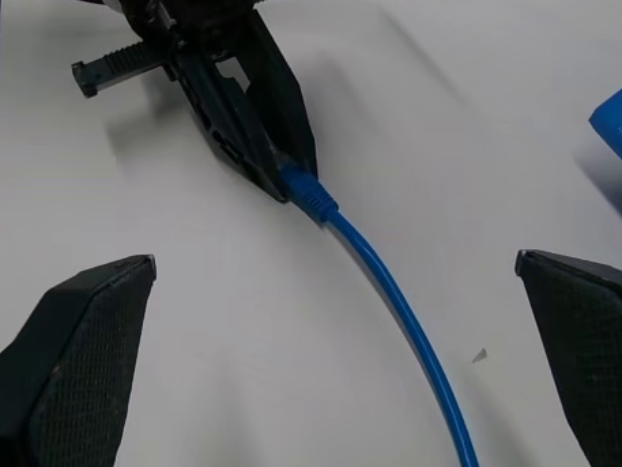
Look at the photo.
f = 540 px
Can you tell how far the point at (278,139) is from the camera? 8.6 inches.
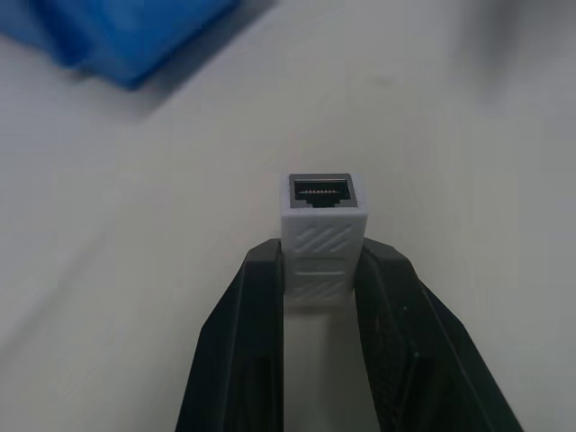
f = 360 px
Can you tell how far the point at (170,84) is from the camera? 6.5 inches.
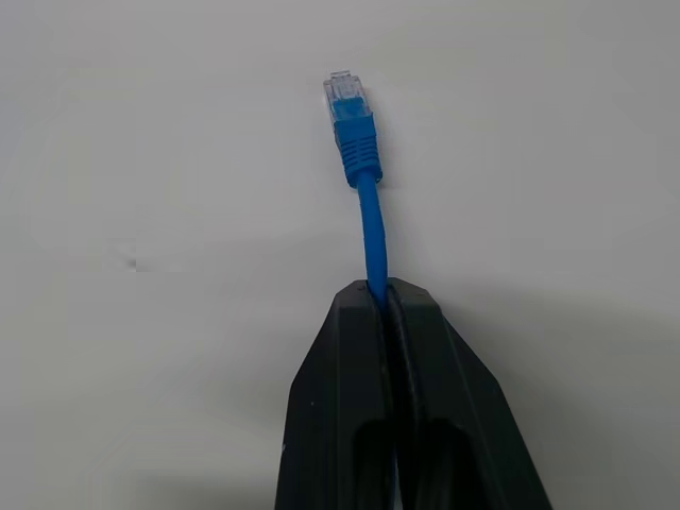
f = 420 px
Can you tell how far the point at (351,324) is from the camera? 2.9 inches.
